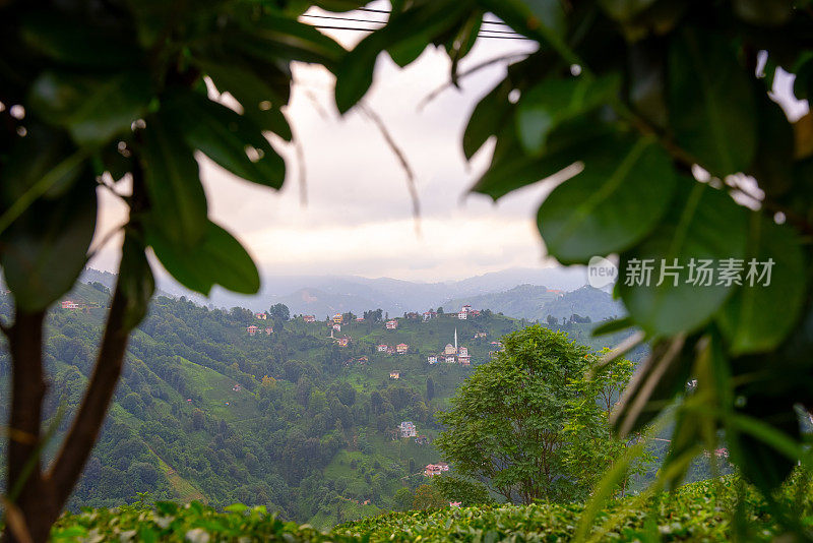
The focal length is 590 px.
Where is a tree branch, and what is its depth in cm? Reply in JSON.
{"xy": [102, 373], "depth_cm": 221.1}
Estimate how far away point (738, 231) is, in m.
2.016
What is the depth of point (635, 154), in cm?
202.6
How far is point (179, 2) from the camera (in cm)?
203.2
